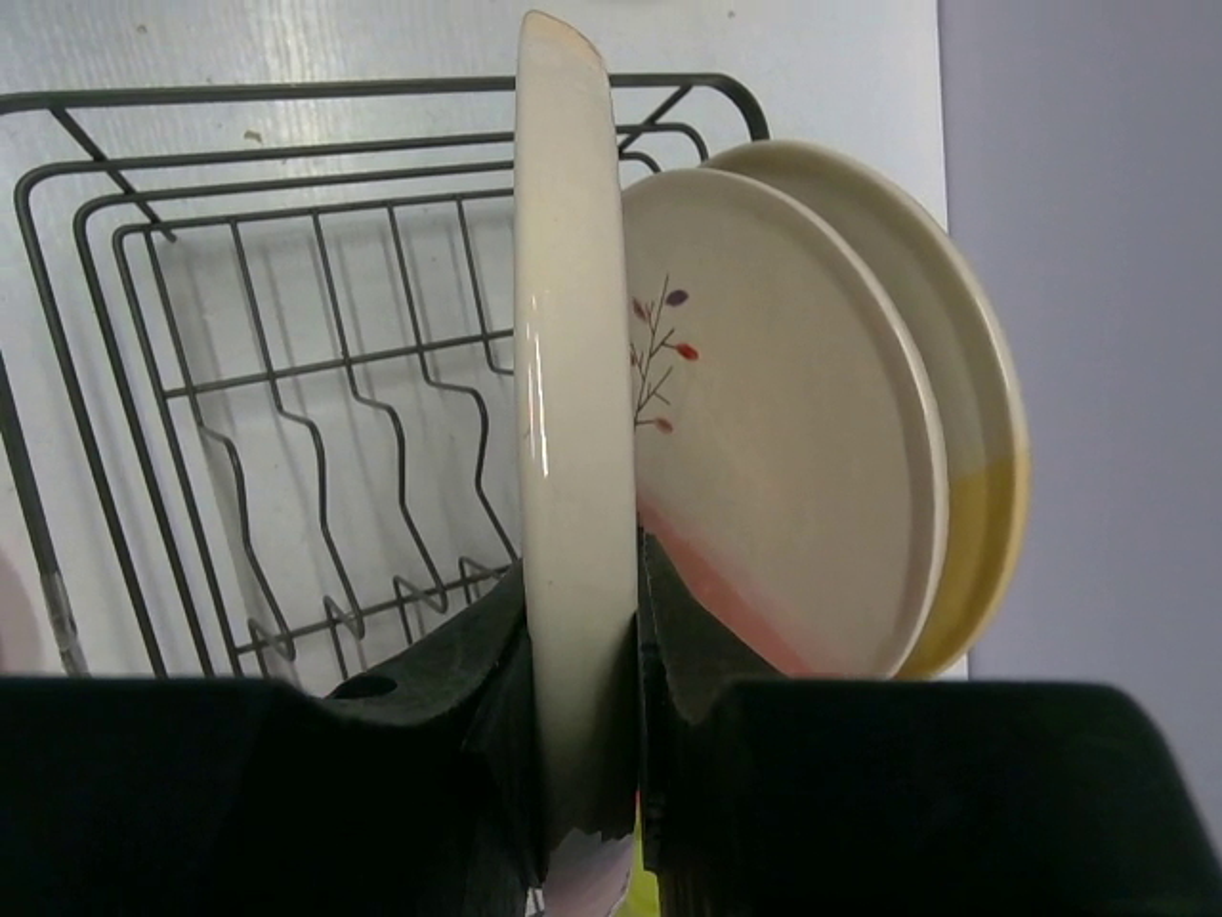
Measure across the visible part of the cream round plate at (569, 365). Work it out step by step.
Actual size ≈ 1.5 cm
Edge pixels: (517, 409), (630, 404)
Size in the image = sqrt((630 - 517)^2 + (409 - 404)^2) = 113 px
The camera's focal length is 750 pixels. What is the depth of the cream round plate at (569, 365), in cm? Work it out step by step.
Depth = focal length * actual size / size in the image = 750 * 1.5 / 113 = 10.0 cm
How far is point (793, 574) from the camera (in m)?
0.260
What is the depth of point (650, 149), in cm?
37.8
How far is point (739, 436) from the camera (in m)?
0.268
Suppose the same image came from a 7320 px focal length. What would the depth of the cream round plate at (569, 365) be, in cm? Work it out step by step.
Depth = focal length * actual size / size in the image = 7320 * 1.5 / 113 = 97.2 cm
